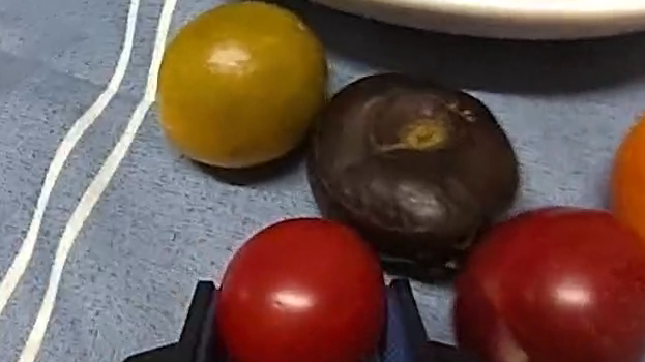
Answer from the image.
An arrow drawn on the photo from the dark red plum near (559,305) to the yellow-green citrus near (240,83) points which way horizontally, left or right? Left.
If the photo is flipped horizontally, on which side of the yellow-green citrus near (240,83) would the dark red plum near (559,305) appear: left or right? Left.
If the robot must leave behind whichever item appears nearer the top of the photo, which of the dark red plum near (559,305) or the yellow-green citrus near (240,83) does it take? The dark red plum.
